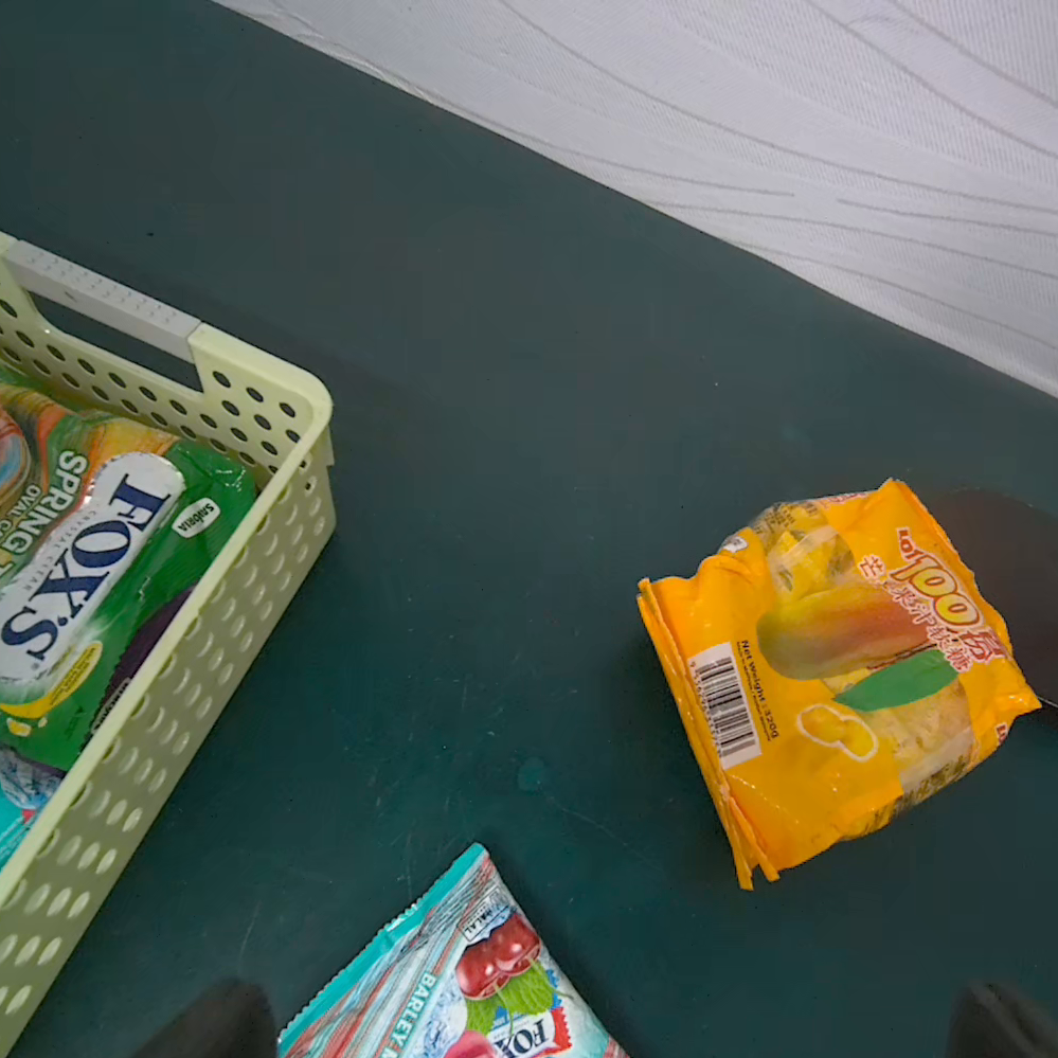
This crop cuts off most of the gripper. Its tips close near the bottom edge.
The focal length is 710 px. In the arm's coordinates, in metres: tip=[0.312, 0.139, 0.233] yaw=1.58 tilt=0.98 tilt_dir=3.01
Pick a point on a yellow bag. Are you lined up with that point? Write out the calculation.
Yellow bag: pixel (848, 685)
Going straight down, the gripper lands at: (490, 1033)
Offset right in the picture ≈ 0.149 m
Offset up in the picture ≈ 0.133 m
Picture right, in the arm's axes = (cos(yaw), sin(yaw)) = (cos(1.58), sin(1.58)) = (-0.009, 1.000)
Picture up, in the arm's axes = (-sin(yaw), cos(yaw)) = (-1.000, -0.009)
Move = offset right × picture right + offset up × picture up = 0.149 × (-0.009, 1.000) + 0.133 × (-1.000, -0.009) = (-0.134, 0.148) m
New position = tip + move = (0.312, 0.139) + (-0.134, 0.148) = (0.178, 0.287) m
Distance to move = √((-0.134)² + 0.148²) = 0.200 m
Lined up (within 0.02 m)? 0.200 ≥ 0.02, so no
